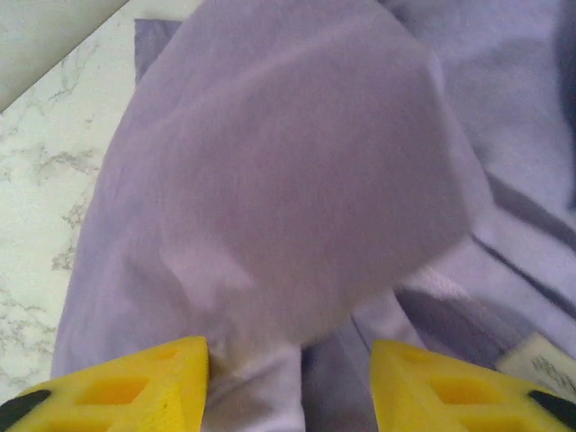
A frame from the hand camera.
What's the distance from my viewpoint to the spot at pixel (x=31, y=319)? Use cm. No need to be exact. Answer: 37
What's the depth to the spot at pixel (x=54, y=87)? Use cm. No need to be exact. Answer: 32
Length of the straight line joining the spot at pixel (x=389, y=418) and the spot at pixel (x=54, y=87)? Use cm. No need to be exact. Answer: 38
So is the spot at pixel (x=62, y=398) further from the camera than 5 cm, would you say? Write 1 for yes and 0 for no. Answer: 1
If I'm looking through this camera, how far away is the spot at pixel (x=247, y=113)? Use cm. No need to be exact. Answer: 9
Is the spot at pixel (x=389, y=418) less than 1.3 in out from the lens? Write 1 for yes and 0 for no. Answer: 0
